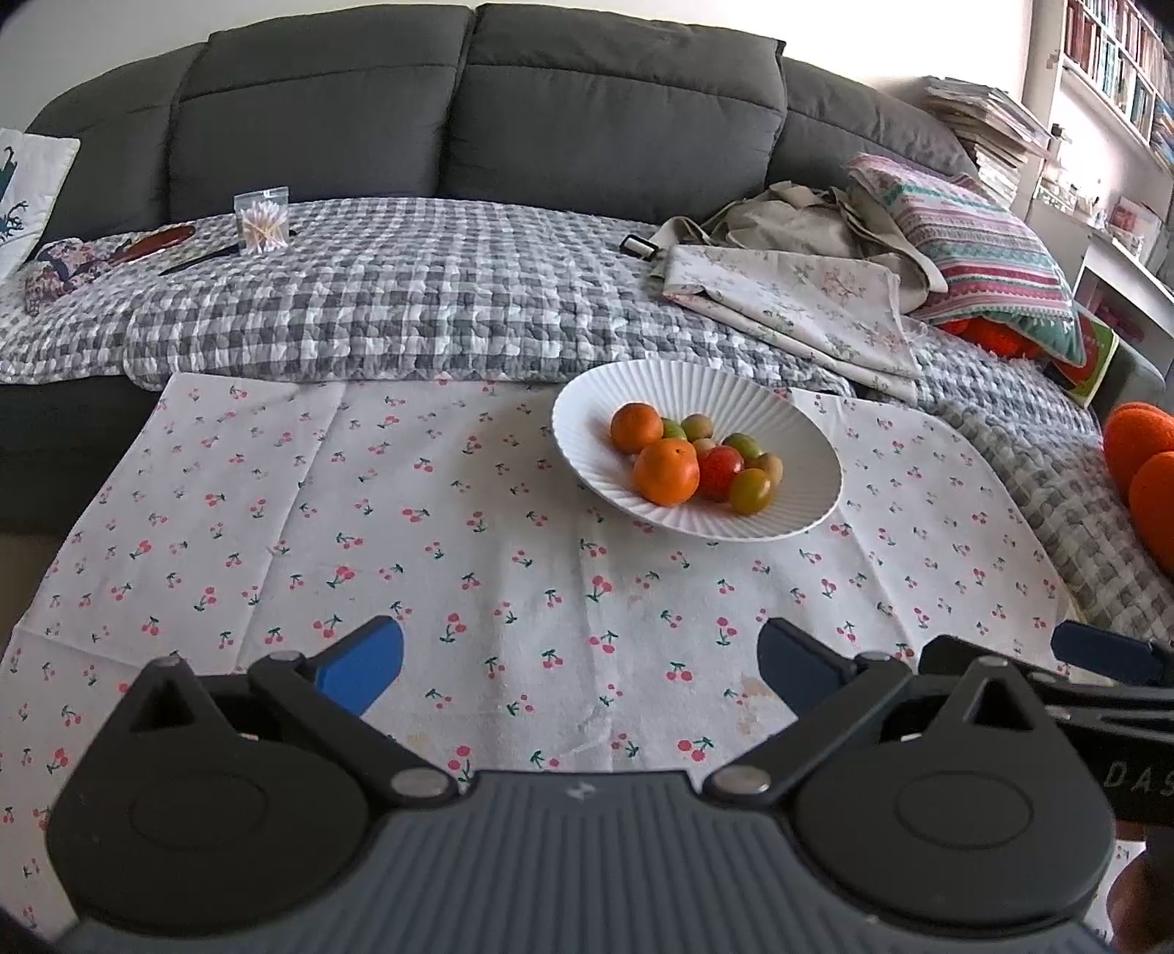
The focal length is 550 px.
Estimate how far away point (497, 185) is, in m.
0.82
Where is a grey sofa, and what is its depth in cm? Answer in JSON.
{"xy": [470, 96], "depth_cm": 76.9}
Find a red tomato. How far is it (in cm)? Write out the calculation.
Pixel: (721, 470)
Endpoints: (703, 497), (730, 446)
Apparent size = sqrt((730 - 703)^2 + (497 - 446)^2) = 58 px
Physical size ≈ 4.1 cm
Distance from the camera = focal length * physical size / apparent size = 550 * 4.1 / 58 = 38.9 cm
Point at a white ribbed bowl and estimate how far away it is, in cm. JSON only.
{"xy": [749, 419], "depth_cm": 44.0}
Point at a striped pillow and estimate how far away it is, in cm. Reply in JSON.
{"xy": [984, 235], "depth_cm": 58.0}
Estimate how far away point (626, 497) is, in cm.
33.8
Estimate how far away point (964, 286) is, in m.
0.57
